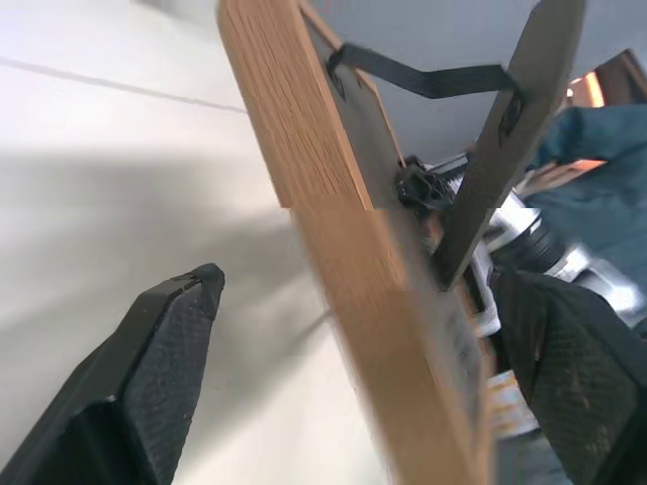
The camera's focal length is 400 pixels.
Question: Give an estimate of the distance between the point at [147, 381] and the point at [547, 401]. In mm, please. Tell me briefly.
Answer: Looks like 74 mm.

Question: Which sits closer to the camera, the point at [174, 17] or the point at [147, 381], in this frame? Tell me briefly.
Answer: The point at [147, 381].

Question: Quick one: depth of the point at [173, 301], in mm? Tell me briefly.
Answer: Roughly 74 mm.

